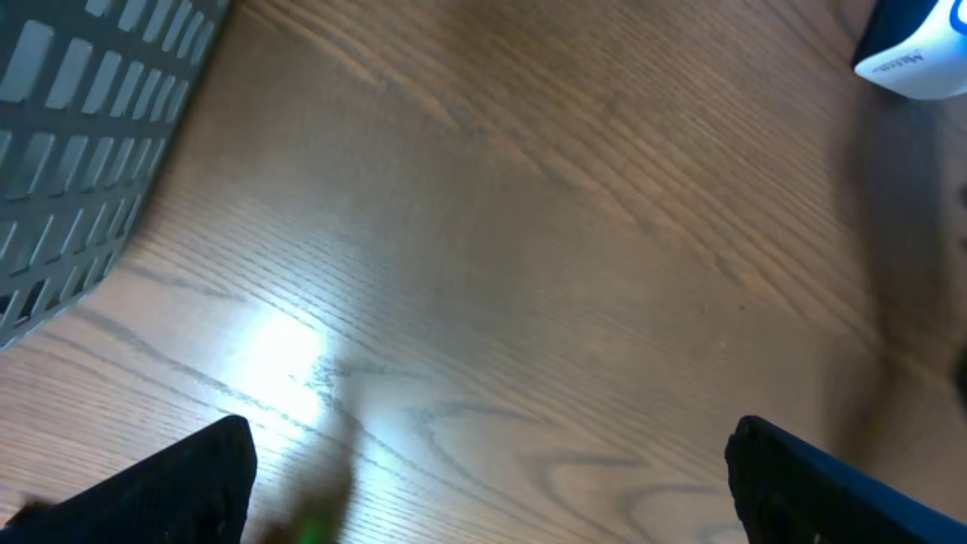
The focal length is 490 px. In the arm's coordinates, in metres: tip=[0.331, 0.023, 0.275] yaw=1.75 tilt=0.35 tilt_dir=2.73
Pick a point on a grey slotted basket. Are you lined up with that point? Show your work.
Grey slotted basket: pixel (101, 58)
Going straight down, the gripper lands at: (410, 254)
Gap right in the image: about -0.127 m
Gap up in the image: about 0.098 m
Image right, in the arm's axes = (cos(yaw), sin(yaw)) = (cos(1.75), sin(1.75)) = (-0.178, 0.984)
Image up, in the arm's axes = (-sin(yaw), cos(yaw)) = (-0.984, -0.178)
Move = gap right * image right + gap up * image up = -0.127 * (-0.178, 0.984) + 0.098 * (-0.984, -0.178) = (-0.074, -0.142) m
New position = tip + move = (0.331, 0.023) + (-0.074, -0.142) = (0.257, -0.119) m
Length of the move = sqrt((-0.074)^2 + (-0.142)^2) = 0.160 m
Lined up (within 0.02 m)? 0.160 >= 0.02, so no
